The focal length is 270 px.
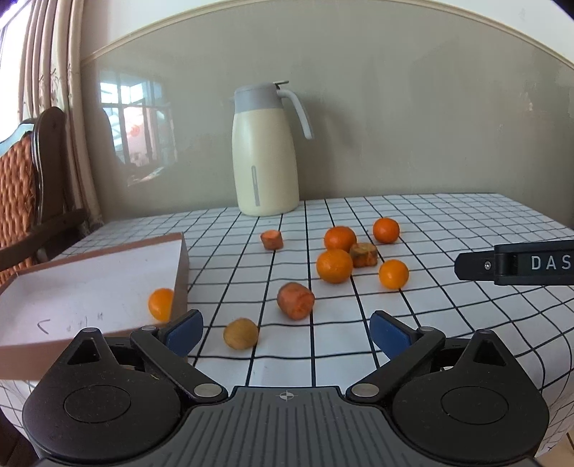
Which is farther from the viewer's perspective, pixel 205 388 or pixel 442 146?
pixel 442 146

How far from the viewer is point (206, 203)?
26.65 inches

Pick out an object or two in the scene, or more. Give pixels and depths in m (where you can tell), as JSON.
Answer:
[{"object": "small brown fruit", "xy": [240, 333], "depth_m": 0.198}, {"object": "white-lined box", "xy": [89, 283], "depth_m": 0.318}, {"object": "wooden chair", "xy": [25, 187]}, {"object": "cream jug", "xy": [265, 155], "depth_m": 0.491}]

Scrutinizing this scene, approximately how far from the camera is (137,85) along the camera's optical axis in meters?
0.55

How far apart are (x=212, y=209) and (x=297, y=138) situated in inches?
10.53

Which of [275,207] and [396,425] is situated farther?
[275,207]

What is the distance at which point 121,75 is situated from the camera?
539mm

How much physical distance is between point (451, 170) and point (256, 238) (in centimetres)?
55.4

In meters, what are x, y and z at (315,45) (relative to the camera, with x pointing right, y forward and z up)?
(0.069, 0.509, 0.490)

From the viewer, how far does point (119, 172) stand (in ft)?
2.14

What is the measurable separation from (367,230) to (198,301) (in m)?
0.28

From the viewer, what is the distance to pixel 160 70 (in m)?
0.54

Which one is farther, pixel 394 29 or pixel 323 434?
pixel 394 29

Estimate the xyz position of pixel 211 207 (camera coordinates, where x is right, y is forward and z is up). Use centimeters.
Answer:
(-19.8, 67.9, 10.9)

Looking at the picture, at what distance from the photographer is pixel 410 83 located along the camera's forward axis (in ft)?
1.73

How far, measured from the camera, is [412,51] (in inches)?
19.25

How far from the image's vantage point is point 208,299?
281mm

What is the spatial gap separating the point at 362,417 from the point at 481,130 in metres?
0.81
